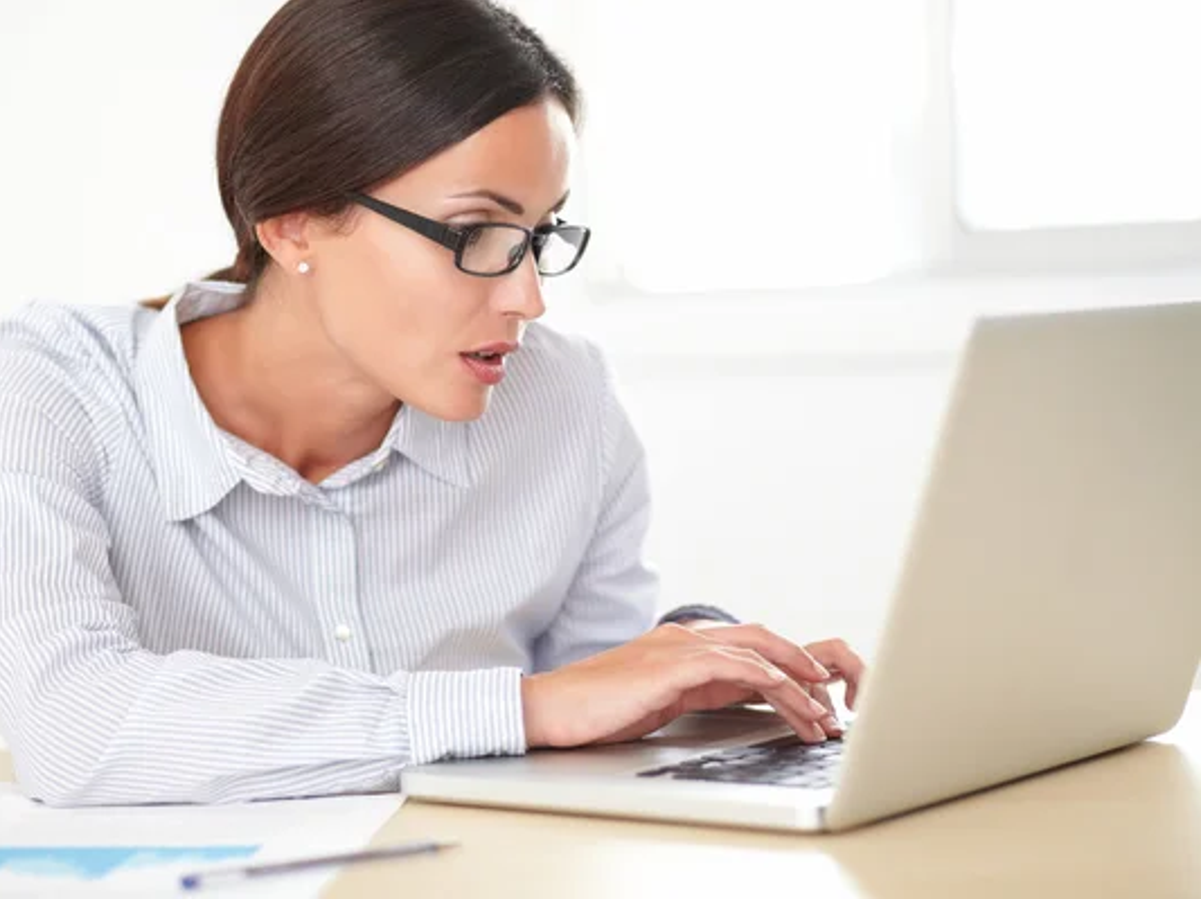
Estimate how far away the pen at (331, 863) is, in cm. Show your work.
Edges: (179, 884), (452, 844)
True size across the view ≈ 13.5 cm
Size in pixels = √((452 − 179)² + (884 − 844)²) = 276 px
Focal length ≈ 2990 px
Depth = focal length × true size ÷ size in pixels = 2990 × 13.5 ÷ 276 = 146.2 cm
